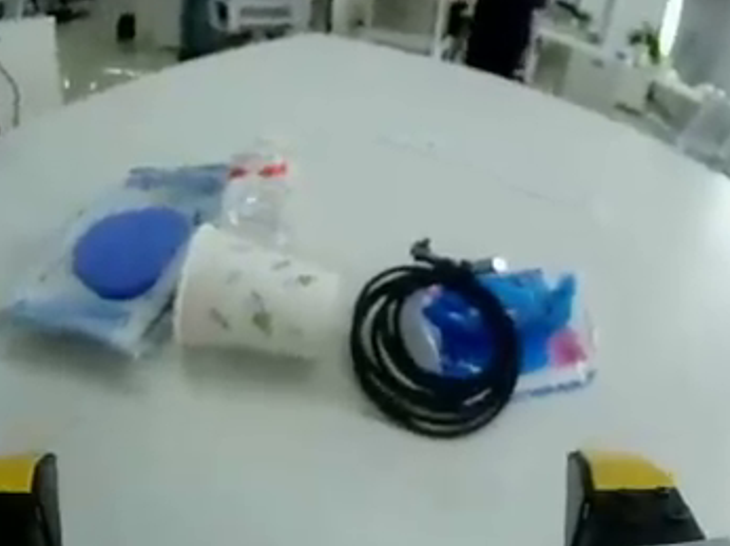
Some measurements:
If the left and right halves of the photo were swapped, would the paper cup end up in the right half? -> yes
If you guide a person facing the camera toward the paper cup by clock directions, with 12 straight ahead, is it closer to 9 o'clock or 3 o'clock? -> 3 o'clock
